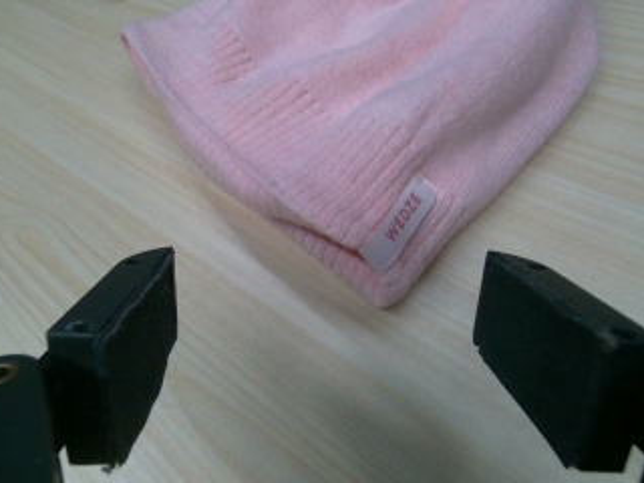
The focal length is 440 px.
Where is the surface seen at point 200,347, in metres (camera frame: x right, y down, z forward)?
(-0.042, 0.037, 0.148)

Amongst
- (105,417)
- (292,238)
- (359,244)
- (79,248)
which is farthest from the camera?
(79,248)

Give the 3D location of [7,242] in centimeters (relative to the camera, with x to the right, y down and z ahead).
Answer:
(-14.1, 0.0, 18.3)

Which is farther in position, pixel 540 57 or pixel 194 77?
pixel 194 77

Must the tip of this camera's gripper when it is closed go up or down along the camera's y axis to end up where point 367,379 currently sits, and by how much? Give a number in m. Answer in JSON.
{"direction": "down", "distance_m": 0.036}

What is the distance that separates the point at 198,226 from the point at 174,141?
0.053 metres

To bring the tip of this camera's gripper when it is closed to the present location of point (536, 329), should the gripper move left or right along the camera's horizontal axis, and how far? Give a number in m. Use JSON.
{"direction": "right", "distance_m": 0.039}

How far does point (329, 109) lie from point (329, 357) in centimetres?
9.4

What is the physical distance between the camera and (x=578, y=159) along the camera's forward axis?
171mm

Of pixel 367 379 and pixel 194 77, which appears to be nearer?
pixel 367 379

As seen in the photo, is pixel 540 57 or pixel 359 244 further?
pixel 540 57

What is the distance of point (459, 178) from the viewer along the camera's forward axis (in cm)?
15.1

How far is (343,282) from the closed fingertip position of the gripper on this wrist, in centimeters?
4.4

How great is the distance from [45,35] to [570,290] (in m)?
0.327

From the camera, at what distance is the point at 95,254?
0.570 feet

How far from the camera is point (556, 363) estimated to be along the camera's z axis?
0.076m

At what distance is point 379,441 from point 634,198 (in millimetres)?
121

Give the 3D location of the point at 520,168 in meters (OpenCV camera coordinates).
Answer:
(0.072, -0.027, 0.166)

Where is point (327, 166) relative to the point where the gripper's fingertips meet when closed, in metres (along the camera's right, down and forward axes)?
(0.003, -0.031, 0.031)

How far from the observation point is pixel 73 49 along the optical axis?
25.6 centimetres

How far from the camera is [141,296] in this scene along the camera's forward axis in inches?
2.92

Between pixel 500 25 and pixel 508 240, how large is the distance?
0.262 ft

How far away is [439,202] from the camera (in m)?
0.145

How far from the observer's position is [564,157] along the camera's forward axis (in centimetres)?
17.2

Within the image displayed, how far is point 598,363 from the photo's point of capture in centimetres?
6.7

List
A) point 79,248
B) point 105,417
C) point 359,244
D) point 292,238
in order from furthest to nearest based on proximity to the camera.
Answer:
point 79,248, point 292,238, point 359,244, point 105,417

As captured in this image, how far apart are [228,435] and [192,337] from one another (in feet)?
0.118
